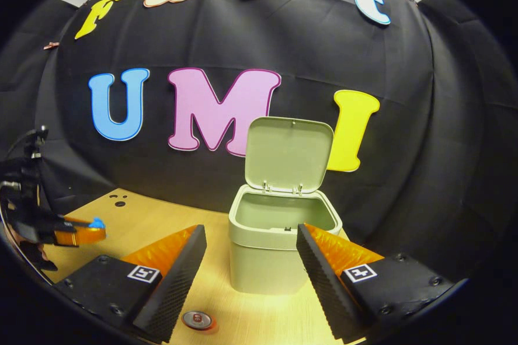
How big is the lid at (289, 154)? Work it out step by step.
Real size ≈ 18.8 cm
Edge pixels: (246, 151), (328, 158)
Size in pixels = √((328 - 246)² + (158 - 151)²) = 82 px
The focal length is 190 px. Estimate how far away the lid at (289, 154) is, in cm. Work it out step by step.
Depth = focal length · real size / size in pixels = 190 · 18.8 / 82 = 43.6 cm
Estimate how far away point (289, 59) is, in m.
0.480
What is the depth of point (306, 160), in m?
0.412
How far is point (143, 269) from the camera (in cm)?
6.3
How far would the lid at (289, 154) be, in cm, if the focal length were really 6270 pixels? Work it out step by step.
Depth = focal length · real size / size in pixels = 6270 · 18.8 / 82 = 1437.5 cm
